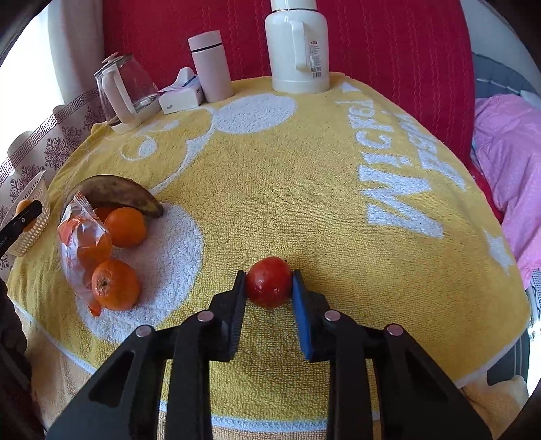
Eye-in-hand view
(1) Report the point-to-point distance between the small red fruit located at [269, 286] and pixel [284, 122]. I need it in inches.
Solution: 9.1
(2) How much distance separates the camera from the small red fruit located at [269, 286] in inches?
Solution: 4.2
(3) Which is farther from the spot the photo was taken from, pixel [209, 241] or pixel [295, 275]?
Solution: pixel [209, 241]
(4) Which object has the greater depth, pixel [135, 145] or pixel [436, 242]?
Solution: pixel [135, 145]
